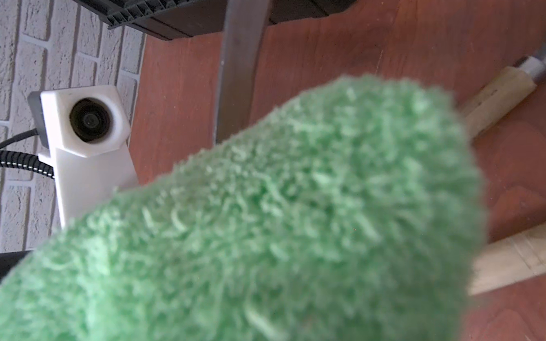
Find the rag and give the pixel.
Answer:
(255, 266)

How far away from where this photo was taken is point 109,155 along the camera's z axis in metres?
0.156

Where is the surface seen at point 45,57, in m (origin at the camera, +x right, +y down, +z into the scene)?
(-0.458, -0.210, 0.529)

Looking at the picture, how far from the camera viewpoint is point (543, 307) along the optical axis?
17.7cm

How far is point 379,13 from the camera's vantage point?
0.856 ft

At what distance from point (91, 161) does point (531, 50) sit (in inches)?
11.01

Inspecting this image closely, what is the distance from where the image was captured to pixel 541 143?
0.612ft

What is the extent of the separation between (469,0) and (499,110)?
8.2 cm

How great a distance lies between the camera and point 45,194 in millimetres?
569

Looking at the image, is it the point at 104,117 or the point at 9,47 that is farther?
the point at 9,47

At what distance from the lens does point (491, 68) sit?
20.6cm

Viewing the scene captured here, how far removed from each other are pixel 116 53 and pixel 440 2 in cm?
64.1

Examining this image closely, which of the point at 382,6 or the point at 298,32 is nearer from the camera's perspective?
the point at 382,6

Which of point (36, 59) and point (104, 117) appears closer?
point (104, 117)

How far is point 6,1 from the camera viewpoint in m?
0.474

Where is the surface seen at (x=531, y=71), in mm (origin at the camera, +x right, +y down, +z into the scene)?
(158, -55, 186)

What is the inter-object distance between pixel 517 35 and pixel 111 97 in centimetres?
25.8

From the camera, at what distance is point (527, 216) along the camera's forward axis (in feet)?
0.609
